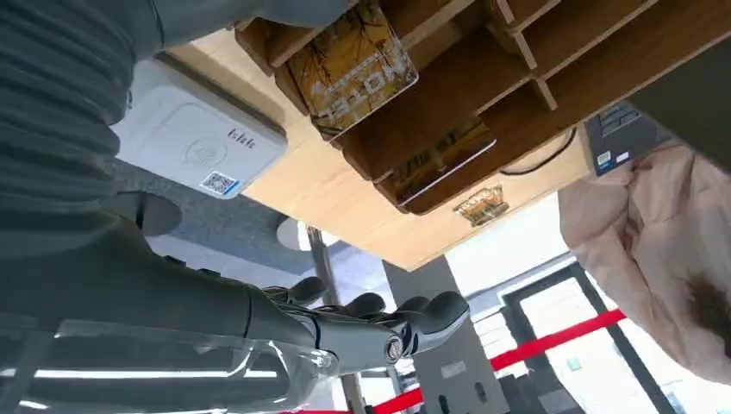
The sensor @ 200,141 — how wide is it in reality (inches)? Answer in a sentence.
The sensor @ 200,141 measures 4.2 inches across.
